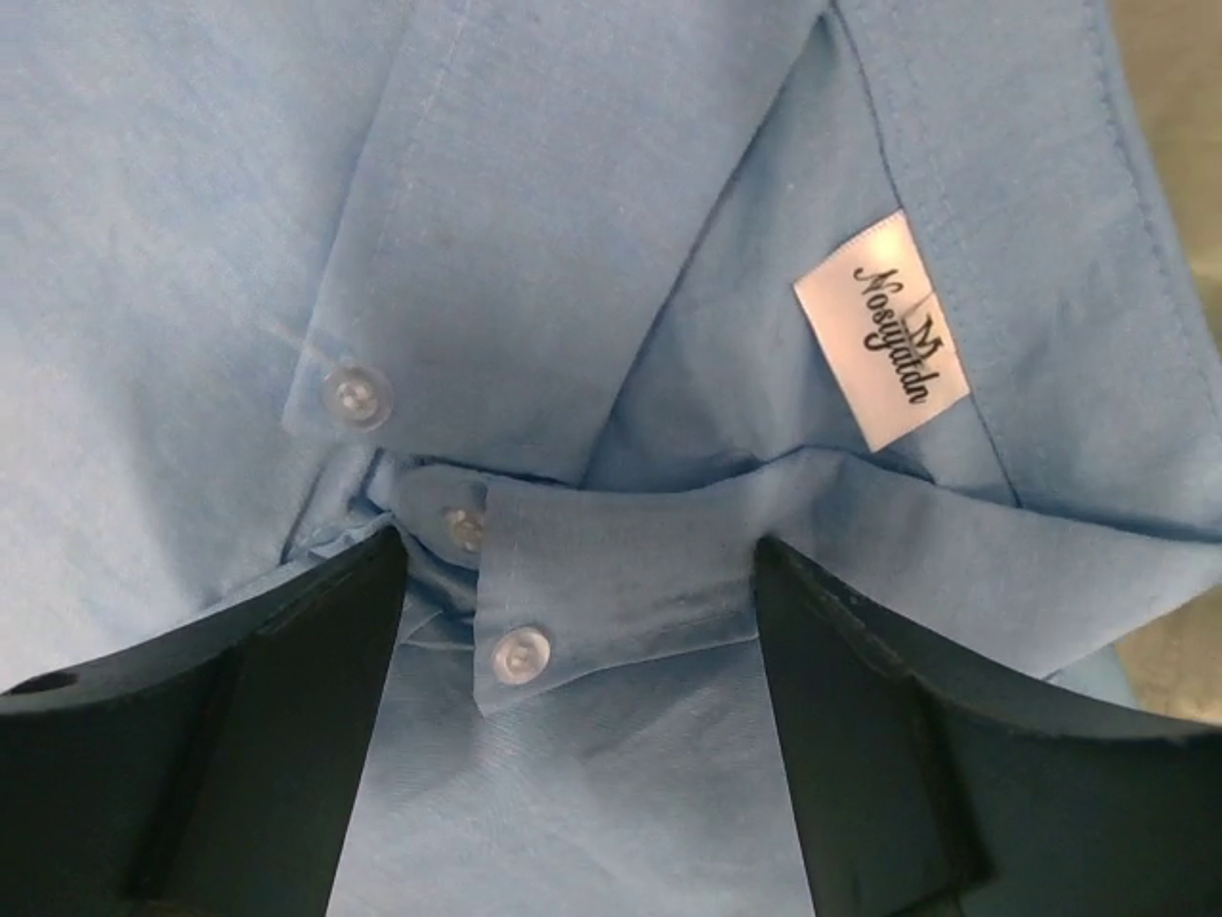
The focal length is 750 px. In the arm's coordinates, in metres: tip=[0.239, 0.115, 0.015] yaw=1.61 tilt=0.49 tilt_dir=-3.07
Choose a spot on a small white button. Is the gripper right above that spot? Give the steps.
Small white button: pixel (524, 650)
Where the gripper would land: (578, 552)
Offset right in the image ≈ -0.008 m
Offset up in the image ≈ -0.011 m
Image right, in the arm's axes = (cos(yaw), sin(yaw)) = (cos(1.61), sin(1.61)) = (-0.039, 0.999)
Image up, in the arm's axes = (-sin(yaw), cos(yaw)) = (-0.999, -0.039)
Move = offset right · image right + offset up · image up = -0.008 · (-0.039, 0.999) + (-0.011) · (-0.999, -0.039) = (0.011, -0.008) m
Goal = tip + move = (0.239, 0.115) + (0.011, -0.008) = (0.250, 0.107) m
Distance to move = √(0.011² + (-0.008)²) = 0.014 m
Lined up (within 0.02 m)? 0.014 < 0.02, so yes
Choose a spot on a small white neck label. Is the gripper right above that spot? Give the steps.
Small white neck label: pixel (867, 300)
Where the gripper would land: (578, 552)
Offset right in the image ≈ 0.049 m
Offset up in the image ≈ 0.051 m
Image right, in the arm's axes = (cos(yaw), sin(yaw)) = (cos(1.61), sin(1.61)) = (-0.039, 0.999)
Image up, in the arm's axes = (-sin(yaw), cos(yaw)) = (-0.999, -0.039)
Move = offset right · image right + offset up · image up = 0.049 · (-0.039, 0.999) + 0.051 · (-0.999, -0.039) = (-0.053, 0.047) m
Goal = tip + move = (0.239, 0.115) + (-0.053, 0.047) = (0.186, 0.162) m
Distance to move = √((-0.053)² + 0.047²) = 0.071 m
Lined up (within 0.02 m)? 0.071 ≥ 0.02, so no
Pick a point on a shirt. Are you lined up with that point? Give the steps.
Shirt: pixel (434, 268)
Where the gripper would land: (578, 552)
Offset right in the image ≈ -0.021 m
Offset up in the image ≈ 0.056 m
Image right, in the arm's axes = (cos(yaw), sin(yaw)) = (cos(1.61), sin(1.61)) = (-0.039, 0.999)
Image up, in the arm's axes = (-sin(yaw), cos(yaw)) = (-0.999, -0.039)
Move = offset right · image right + offset up · image up = -0.021 · (-0.039, 0.999) + 0.056 · (-0.999, -0.039) = (-0.055, -0.023) m
Goal = tip + move = (0.239, 0.115) + (-0.055, -0.023) = (0.184, 0.092) m
Distance to move = √((-0.055)² + (-0.023)²) = 0.060 m
Lined up (within 0.02 m)? 0.060 ≥ 0.02, so no
